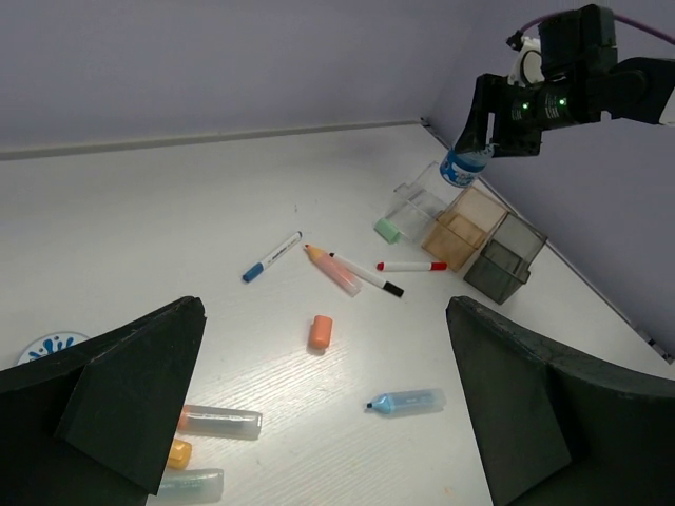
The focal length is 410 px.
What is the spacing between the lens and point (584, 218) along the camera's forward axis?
0.792 m

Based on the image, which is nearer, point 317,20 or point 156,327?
point 156,327

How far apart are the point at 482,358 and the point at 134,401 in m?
0.093

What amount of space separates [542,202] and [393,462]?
64.4cm

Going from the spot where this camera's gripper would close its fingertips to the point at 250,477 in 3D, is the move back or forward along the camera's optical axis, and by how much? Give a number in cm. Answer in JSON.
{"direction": "forward", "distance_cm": 23.9}

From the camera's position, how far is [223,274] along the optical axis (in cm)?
53.1

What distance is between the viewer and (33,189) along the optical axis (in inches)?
20.74

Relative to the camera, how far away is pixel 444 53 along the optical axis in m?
0.899

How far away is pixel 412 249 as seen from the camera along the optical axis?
676 mm

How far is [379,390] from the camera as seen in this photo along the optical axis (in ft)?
1.604

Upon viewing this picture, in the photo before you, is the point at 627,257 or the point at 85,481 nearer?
the point at 85,481

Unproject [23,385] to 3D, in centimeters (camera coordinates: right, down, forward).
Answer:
(-5.5, 2.2, 7.1)

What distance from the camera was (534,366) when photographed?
8.5 cm

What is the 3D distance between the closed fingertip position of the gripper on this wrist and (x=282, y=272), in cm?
41.9

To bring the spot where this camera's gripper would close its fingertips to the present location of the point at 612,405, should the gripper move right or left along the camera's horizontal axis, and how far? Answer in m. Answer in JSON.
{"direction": "right", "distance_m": 0.046}

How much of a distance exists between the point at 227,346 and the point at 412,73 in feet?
2.366

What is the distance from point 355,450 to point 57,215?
458 millimetres

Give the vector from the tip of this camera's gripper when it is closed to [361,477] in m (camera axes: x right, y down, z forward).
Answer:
(0.027, 0.206, 0.269)

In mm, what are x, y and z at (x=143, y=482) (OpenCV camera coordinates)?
(-52, 59, 108)

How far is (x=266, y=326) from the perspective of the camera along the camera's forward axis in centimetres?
50.0

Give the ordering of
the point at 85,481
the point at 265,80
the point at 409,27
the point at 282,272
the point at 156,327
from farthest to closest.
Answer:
the point at 409,27, the point at 265,80, the point at 282,272, the point at 156,327, the point at 85,481

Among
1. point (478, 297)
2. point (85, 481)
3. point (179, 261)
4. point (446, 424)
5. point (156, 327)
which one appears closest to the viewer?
point (85, 481)

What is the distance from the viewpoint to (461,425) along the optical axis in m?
0.491

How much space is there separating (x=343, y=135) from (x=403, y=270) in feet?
1.152

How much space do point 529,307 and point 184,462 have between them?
0.551 meters

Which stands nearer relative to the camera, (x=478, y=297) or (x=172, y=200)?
(x=172, y=200)

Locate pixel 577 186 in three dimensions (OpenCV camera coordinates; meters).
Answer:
(0.457, -0.141, 0.789)
